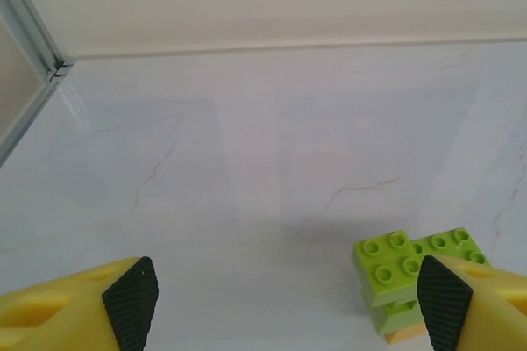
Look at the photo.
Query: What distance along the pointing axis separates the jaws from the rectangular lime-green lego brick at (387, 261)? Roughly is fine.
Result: Close to 3 inches.
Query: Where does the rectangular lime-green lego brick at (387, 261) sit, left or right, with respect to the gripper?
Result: I'm going with right.
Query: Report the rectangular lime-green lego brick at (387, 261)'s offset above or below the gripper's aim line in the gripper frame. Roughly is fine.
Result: Go 3 inches down.
